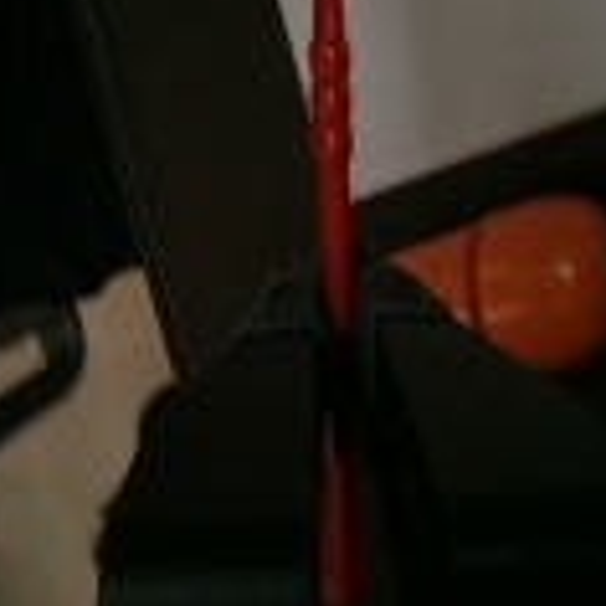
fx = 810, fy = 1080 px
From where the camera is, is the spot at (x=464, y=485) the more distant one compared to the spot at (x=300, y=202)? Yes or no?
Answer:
No.
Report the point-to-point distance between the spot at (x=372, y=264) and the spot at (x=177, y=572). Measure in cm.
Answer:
Around 6 centimeters.
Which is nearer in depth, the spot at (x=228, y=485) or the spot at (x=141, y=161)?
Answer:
The spot at (x=228, y=485).
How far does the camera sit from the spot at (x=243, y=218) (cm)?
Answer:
Around 34 centimeters.
